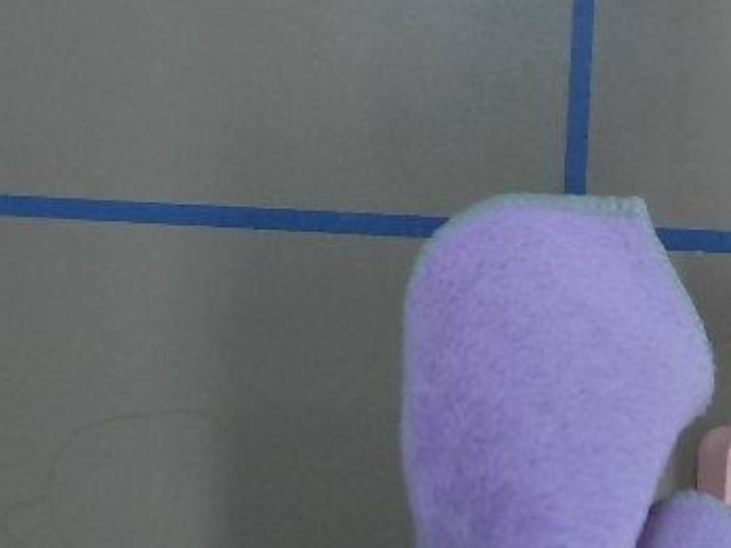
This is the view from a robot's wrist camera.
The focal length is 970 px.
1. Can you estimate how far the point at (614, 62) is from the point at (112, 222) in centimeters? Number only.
25
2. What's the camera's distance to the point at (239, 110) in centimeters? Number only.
46
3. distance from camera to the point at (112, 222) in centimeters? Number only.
46
